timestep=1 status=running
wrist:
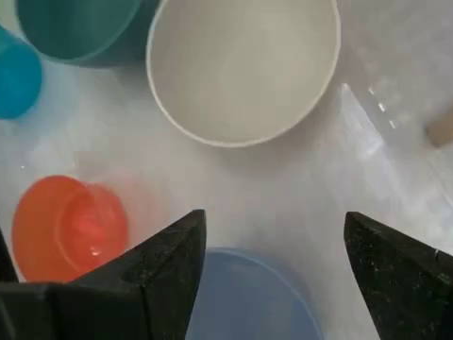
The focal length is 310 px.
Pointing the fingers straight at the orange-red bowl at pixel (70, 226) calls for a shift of 0.21 m to the left and 0.12 m down.
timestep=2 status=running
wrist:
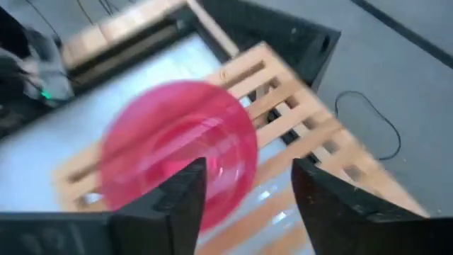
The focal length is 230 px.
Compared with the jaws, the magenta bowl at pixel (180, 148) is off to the left.
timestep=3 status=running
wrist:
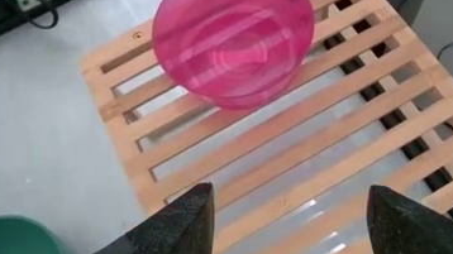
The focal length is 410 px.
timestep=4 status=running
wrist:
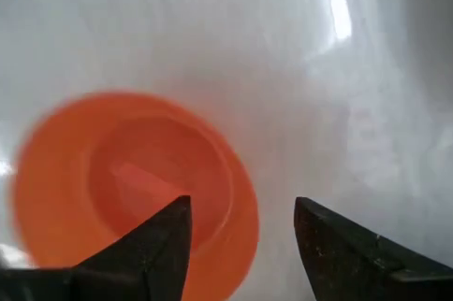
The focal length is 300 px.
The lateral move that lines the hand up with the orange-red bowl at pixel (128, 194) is 0.07 m to the left.
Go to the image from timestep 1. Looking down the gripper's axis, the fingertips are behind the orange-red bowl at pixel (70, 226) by 0.20 m.
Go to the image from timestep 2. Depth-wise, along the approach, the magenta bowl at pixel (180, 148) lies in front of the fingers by 0.09 m.
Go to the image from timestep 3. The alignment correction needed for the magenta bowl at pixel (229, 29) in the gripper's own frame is 0.03 m to the left and 0.02 m up.
